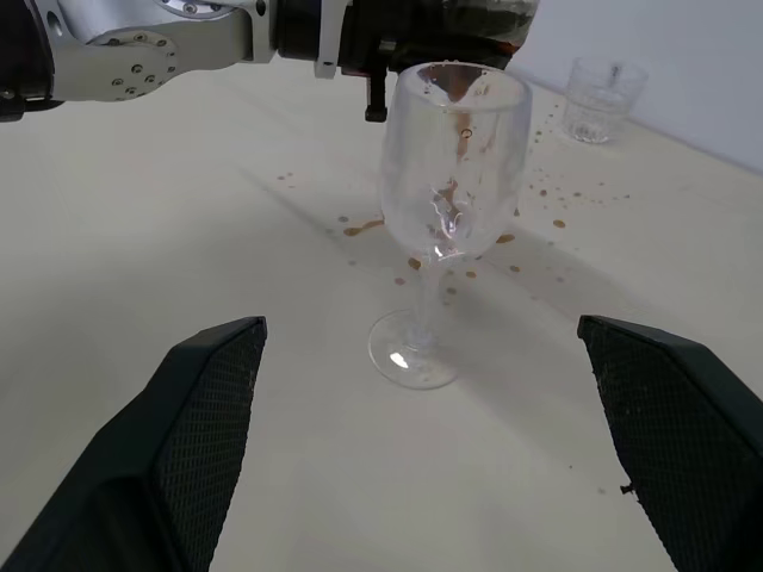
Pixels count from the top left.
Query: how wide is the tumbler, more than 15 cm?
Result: No
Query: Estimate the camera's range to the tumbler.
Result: Somewhere near 54.2 cm.
